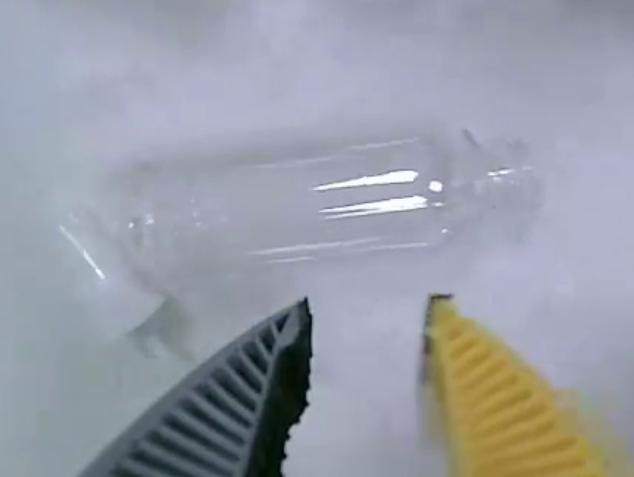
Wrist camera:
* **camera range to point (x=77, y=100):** 8.4 in.
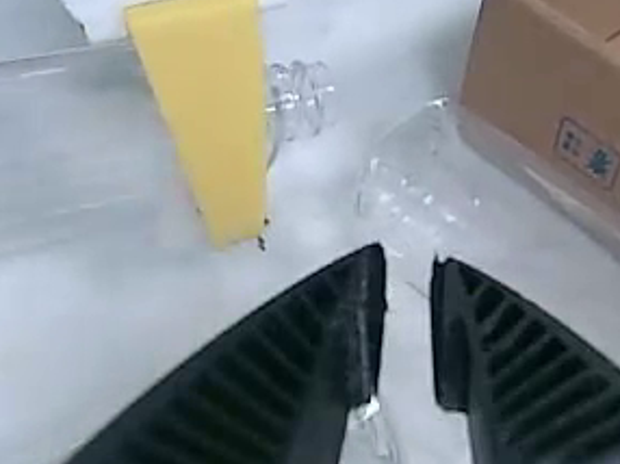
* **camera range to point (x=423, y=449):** 8.3 in.
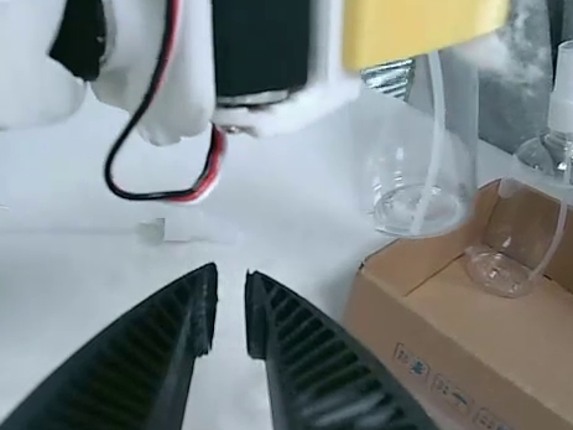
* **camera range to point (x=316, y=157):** 19.8 in.
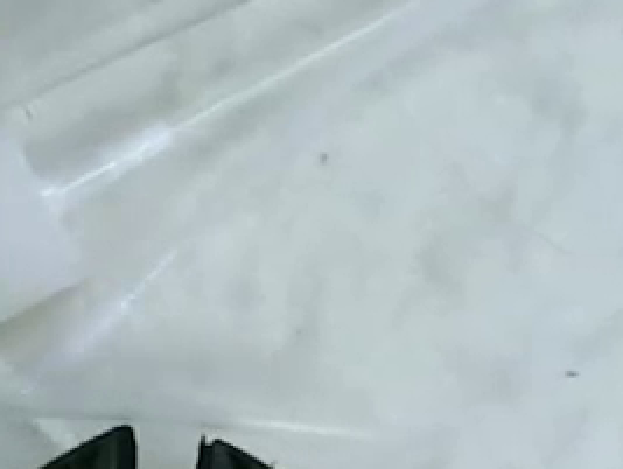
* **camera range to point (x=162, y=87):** 6.1 in.
